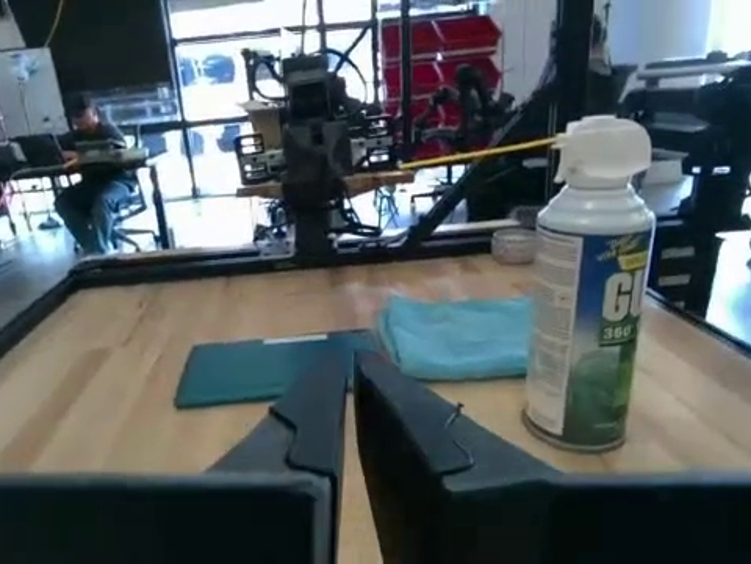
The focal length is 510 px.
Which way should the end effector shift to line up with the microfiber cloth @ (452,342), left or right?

Right

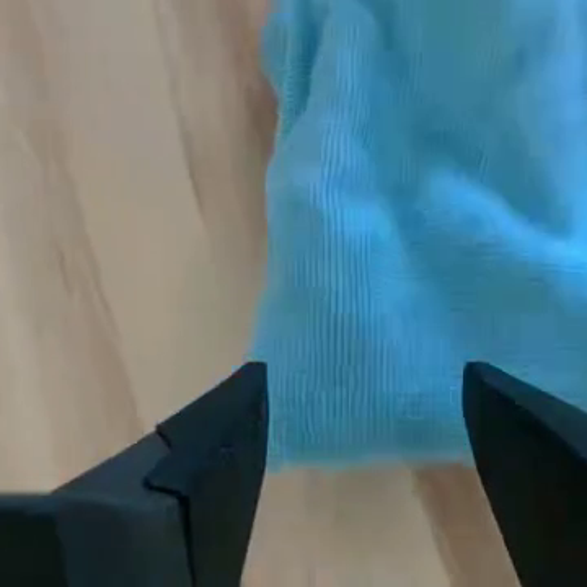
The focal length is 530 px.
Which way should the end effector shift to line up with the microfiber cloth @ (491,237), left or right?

Right

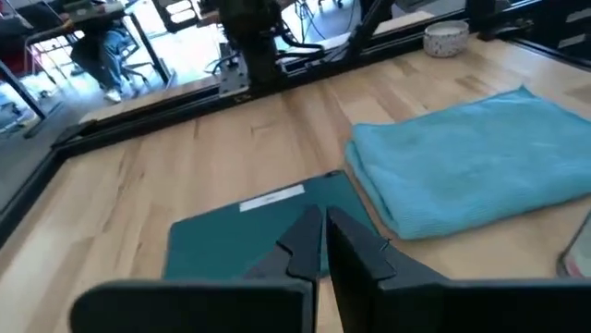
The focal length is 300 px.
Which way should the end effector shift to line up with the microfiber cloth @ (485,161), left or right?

Right

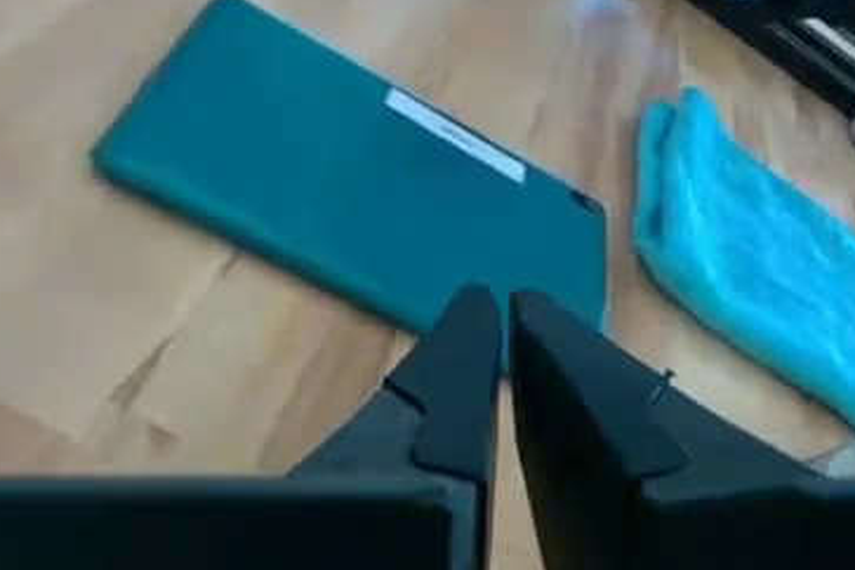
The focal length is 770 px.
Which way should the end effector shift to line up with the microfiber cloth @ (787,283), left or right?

Right

